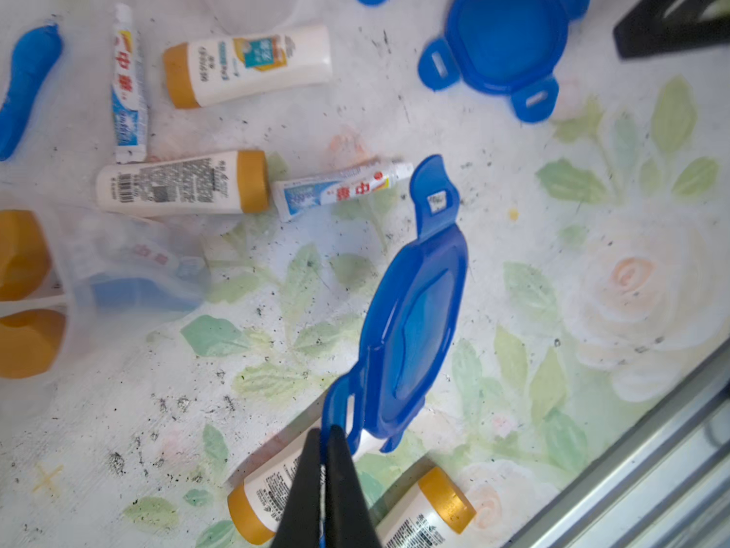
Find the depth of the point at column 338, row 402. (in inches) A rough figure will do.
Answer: 4 inches
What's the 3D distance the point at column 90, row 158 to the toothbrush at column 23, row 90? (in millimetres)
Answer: 63 millimetres
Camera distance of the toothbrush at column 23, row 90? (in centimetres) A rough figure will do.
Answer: 21 centimetres
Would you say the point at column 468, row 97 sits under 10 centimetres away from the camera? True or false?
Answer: False
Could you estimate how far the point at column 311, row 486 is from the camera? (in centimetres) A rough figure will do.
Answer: 7 centimetres
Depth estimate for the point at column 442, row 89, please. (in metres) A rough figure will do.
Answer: 0.24 metres
